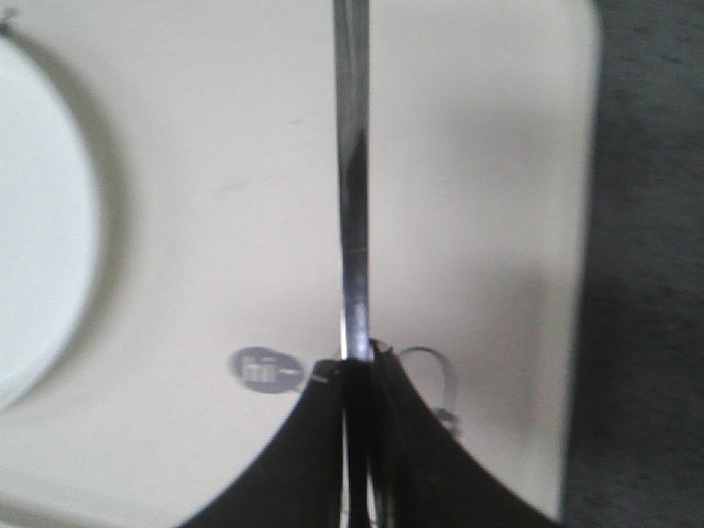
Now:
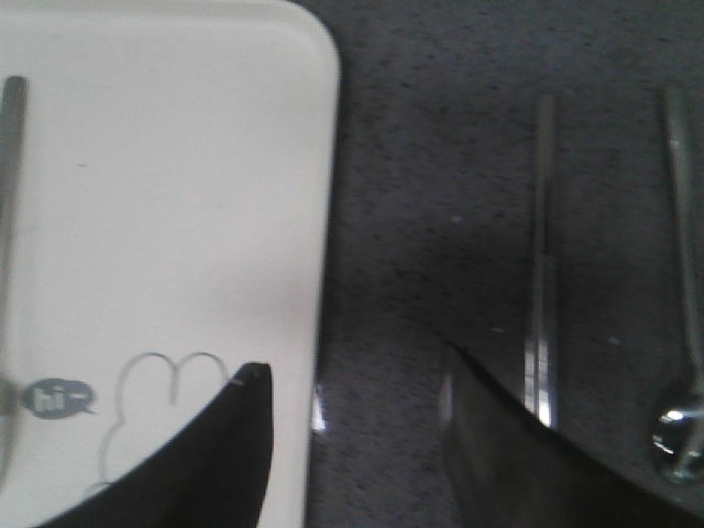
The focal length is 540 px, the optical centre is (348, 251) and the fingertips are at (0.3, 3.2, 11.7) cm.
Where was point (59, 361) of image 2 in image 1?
[268, 329]
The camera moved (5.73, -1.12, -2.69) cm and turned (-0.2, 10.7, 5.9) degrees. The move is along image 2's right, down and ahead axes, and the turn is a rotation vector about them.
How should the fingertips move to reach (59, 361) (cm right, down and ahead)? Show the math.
Match in image 1: (268, 329)
Lens distortion: small
Corrected for the turn = (268, 329) rotated by (0.2, -10.7, -5.9) degrees = (170, 344)
Shift in x = 170 - 59 = 111 px
Pixels from centre = 170 - 348 = -178 px
Depth = (focal length * move right - pixels from centre * move ahead) / shift = (540 * 5.73 - (-178) * (-2.69)) / 111 = (3094.2 - 478.82) / 111 = 2615.38 / 111 = 23.6 cm
Right of the camera ≈ -12.5 cm
Down from the camera ≈ 4.7 cm
Offset = (right, down, depth) - fingertips = (-12.5, 4.7, 23.6) - (0.3, 3.2, 11.7) = (-12.8, 1.5, 11.9) cm
Between the fingers? no
